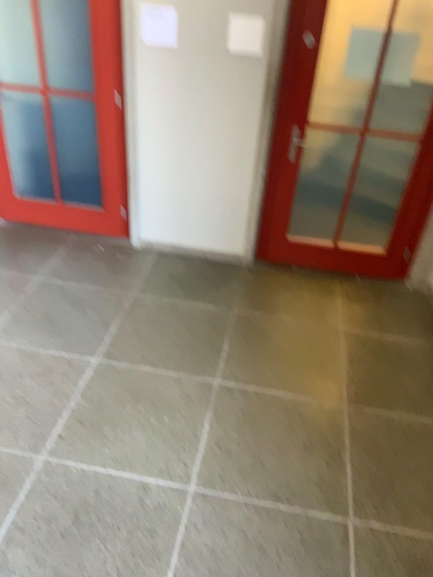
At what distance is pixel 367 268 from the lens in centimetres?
377

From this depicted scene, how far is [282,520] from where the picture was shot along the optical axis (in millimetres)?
2117

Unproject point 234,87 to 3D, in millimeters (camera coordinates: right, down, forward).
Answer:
(124, -1273, 3152)

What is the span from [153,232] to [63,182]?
808 mm

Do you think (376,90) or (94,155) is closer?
(376,90)

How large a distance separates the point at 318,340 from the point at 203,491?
4.27ft

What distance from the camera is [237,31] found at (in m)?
2.94

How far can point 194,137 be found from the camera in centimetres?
338

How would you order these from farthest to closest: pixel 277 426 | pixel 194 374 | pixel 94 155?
pixel 94 155
pixel 194 374
pixel 277 426

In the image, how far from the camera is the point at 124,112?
344 centimetres

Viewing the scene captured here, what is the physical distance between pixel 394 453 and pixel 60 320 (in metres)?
2.11

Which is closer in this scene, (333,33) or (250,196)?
(333,33)

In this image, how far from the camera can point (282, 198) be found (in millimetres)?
3564

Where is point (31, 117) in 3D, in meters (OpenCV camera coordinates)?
(-1.46, -1.31, 3.81)

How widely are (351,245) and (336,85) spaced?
3.92 ft

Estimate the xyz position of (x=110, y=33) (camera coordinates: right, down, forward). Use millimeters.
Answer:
(-689, -1629, 3154)

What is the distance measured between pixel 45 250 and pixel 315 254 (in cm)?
212

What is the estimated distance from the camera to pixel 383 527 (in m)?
2.13

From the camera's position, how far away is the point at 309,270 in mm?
3807

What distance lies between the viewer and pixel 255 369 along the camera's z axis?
2.86 metres

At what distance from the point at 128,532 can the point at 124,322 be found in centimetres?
137

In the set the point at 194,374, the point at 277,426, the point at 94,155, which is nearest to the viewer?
the point at 277,426
